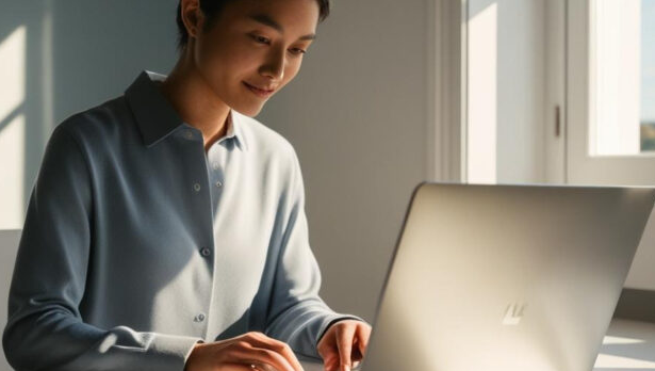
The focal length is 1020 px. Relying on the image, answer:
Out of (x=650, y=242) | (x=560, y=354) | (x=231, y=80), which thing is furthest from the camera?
(x=650, y=242)

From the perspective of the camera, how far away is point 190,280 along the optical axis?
1.40 m

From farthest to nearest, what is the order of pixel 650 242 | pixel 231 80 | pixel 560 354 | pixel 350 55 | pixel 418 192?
pixel 350 55 > pixel 650 242 > pixel 231 80 > pixel 560 354 > pixel 418 192

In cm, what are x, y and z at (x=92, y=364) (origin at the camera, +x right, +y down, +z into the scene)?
(-26, 20, 113)

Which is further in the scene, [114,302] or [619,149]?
[619,149]

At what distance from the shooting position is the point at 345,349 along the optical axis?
1234 mm

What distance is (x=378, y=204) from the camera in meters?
2.53

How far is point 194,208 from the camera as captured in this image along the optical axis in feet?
4.59

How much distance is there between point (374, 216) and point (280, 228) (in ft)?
3.32

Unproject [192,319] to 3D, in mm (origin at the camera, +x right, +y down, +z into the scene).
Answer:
(-188, 186, 1404)

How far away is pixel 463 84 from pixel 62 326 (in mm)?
1341

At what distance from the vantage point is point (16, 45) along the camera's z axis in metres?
2.67

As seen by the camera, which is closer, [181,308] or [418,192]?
[418,192]

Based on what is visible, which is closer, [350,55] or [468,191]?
[468,191]

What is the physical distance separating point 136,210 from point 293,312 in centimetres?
28

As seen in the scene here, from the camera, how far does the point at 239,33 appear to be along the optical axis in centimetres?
131

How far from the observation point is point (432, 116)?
2353mm

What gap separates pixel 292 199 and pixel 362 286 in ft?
3.39

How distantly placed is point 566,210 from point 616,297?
184 mm

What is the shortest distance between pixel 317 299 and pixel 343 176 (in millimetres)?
1106

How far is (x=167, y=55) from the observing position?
2.96m

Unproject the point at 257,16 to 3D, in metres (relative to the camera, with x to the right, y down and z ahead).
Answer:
(-0.09, -0.21, 1.29)

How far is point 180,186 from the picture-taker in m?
1.40
